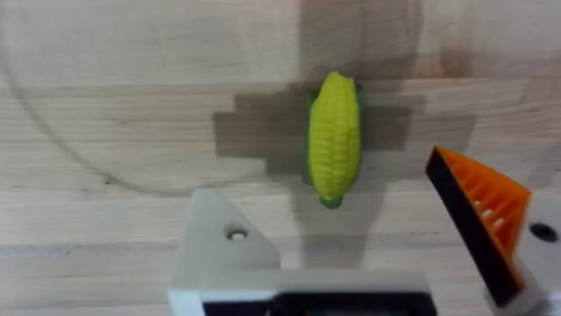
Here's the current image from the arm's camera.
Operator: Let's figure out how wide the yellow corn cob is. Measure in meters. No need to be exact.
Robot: 0.03
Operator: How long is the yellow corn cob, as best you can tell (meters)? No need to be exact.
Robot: 0.09
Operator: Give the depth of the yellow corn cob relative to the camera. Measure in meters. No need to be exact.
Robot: 0.20
